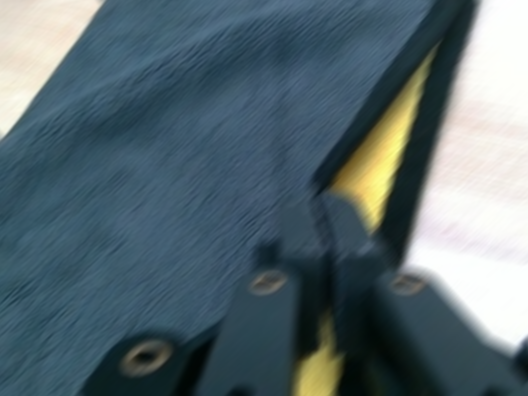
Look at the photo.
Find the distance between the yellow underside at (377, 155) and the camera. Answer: 0.118 meters
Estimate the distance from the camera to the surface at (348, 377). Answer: 0.082 meters
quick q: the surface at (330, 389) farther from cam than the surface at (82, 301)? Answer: No
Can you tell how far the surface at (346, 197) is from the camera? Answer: 0.096 meters
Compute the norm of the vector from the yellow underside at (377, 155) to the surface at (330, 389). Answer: 0.070 meters
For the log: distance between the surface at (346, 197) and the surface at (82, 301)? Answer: 0.087 meters
